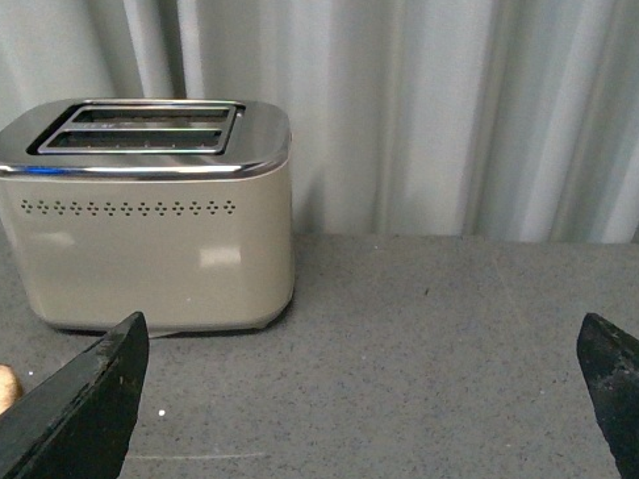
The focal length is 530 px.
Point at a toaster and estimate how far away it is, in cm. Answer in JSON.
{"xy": [149, 205], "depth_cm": 40.5}
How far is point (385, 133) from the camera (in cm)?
63.1
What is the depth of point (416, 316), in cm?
51.5
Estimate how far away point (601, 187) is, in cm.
62.8
